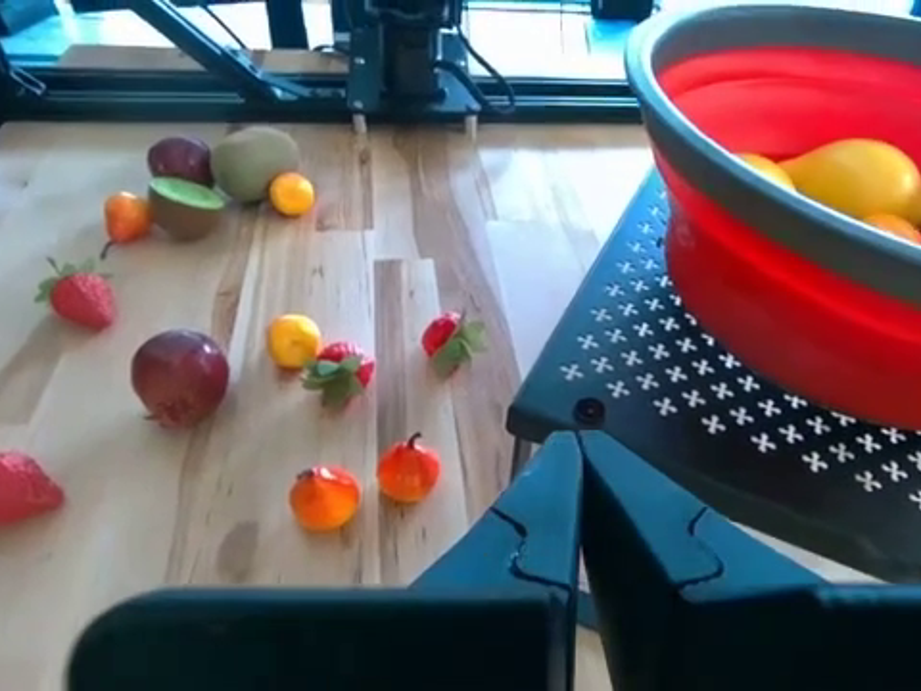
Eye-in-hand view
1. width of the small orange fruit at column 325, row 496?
33 mm
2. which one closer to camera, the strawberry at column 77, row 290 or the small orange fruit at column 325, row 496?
the small orange fruit
